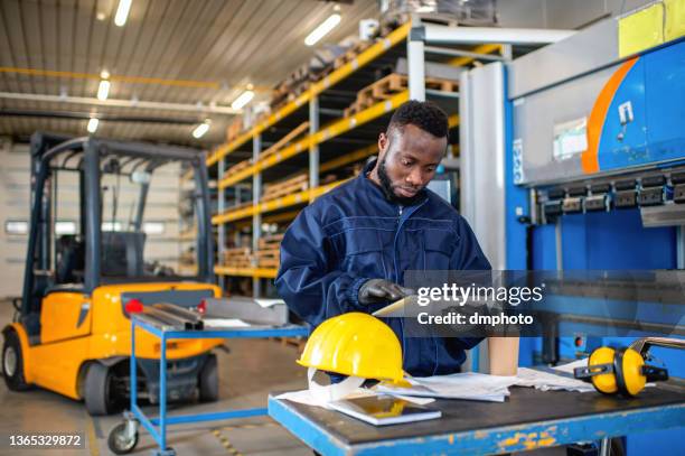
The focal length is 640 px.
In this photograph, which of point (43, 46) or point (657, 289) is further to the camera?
point (43, 46)

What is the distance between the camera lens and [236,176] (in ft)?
36.4

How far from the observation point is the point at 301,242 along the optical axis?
203 centimetres

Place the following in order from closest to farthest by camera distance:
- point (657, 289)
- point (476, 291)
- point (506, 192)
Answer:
1. point (476, 291)
2. point (657, 289)
3. point (506, 192)

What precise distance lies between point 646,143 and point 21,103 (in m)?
16.3

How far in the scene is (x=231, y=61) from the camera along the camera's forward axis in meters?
13.1

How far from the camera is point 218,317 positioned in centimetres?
494

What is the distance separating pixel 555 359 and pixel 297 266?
2372 mm

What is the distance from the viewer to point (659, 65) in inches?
116

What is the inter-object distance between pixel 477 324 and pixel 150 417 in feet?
14.0

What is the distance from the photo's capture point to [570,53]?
3436 mm

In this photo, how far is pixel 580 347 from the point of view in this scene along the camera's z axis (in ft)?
11.3

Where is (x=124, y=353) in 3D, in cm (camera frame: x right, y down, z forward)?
(-178, 103, 521)

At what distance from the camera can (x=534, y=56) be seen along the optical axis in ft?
12.2

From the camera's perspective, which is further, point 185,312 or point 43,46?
point 43,46

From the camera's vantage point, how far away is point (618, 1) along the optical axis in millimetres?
4656

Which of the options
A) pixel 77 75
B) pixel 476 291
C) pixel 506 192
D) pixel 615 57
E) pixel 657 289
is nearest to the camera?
pixel 476 291

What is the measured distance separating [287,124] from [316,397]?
326 inches

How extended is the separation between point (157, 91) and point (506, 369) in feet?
48.1

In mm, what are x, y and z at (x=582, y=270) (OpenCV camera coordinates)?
(1369, 242, 3627)

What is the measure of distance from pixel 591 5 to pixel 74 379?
5258 mm

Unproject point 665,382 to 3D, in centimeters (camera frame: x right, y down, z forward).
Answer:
(98, 47, 193)

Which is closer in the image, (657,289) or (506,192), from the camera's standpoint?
(657,289)
